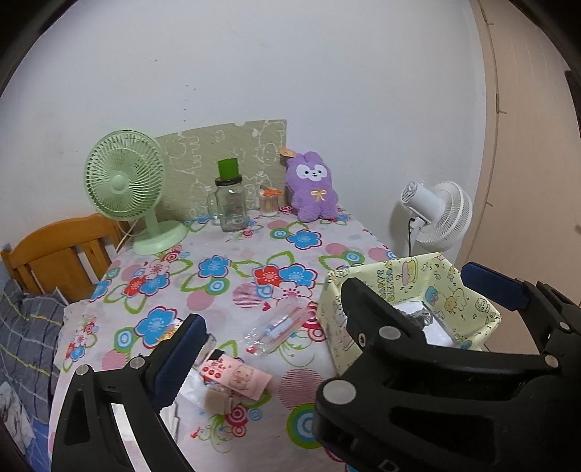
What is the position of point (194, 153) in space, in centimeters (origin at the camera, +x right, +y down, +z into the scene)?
(-29.0, -29.7, 56.9)

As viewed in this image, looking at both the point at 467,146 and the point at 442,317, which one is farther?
the point at 467,146

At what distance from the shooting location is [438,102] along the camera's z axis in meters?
0.636

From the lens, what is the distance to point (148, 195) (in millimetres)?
406

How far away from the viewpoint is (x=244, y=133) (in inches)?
22.83

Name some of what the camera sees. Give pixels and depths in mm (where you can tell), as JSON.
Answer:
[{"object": "green desk fan", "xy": [125, 182], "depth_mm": 353}, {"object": "pink cartoon pouch", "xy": [238, 376], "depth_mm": 239}, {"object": "wooden headboard", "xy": [58, 251]}, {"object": "white fan", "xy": [441, 214], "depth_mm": 664}, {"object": "yellow cartoon-print box", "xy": [461, 291], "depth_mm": 243}, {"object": "purple plush rabbit", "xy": [312, 187], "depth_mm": 593}]

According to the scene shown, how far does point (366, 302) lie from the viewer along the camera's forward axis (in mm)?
85

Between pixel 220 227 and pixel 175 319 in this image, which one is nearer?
pixel 175 319

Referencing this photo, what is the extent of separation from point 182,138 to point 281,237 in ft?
1.381

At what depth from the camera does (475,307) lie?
0.711ft

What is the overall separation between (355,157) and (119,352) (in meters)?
0.833

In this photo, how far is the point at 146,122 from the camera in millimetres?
466

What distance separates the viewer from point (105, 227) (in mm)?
538

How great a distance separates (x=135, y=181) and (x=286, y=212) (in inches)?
17.19

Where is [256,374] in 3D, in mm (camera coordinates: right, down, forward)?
(-44, 149, 243)

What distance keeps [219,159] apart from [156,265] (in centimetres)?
35.6

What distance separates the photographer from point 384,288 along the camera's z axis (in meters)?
0.292

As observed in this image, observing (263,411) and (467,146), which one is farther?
(467,146)
